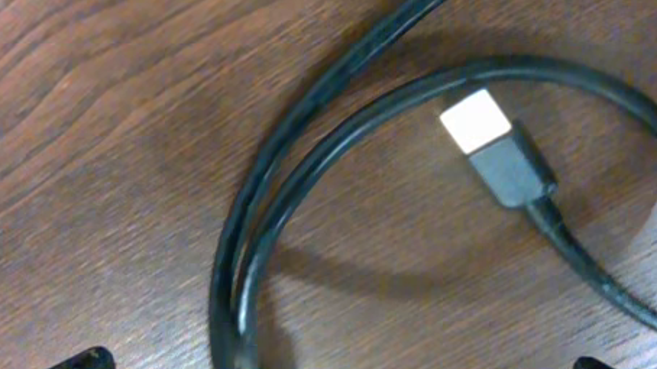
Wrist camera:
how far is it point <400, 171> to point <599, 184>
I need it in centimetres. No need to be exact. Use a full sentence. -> The 3D distance between point <400, 171> and point <599, 184> comes to 5 centimetres.
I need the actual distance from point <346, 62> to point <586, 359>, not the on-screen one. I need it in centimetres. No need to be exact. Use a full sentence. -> As the crow flies, point <346, 62> to point <586, 359> is 8 centimetres.
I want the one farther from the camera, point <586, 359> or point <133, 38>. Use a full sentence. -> Seen from the camera, of point <586, 359> and point <133, 38> the further one is point <133, 38>.
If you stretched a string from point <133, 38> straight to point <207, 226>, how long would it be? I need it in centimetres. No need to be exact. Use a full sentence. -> From point <133, 38> to point <207, 226> it is 5 centimetres.
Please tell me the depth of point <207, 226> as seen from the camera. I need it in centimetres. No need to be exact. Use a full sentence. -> The depth of point <207, 226> is 12 centimetres.
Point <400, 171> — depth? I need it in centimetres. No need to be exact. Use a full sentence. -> The z-distance from the camera to point <400, 171> is 12 centimetres.
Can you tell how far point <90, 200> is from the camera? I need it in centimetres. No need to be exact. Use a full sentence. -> Point <90, 200> sits 12 centimetres from the camera.
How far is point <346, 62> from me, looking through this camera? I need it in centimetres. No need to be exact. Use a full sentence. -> In camera coordinates, point <346, 62> has a depth of 11 centimetres.
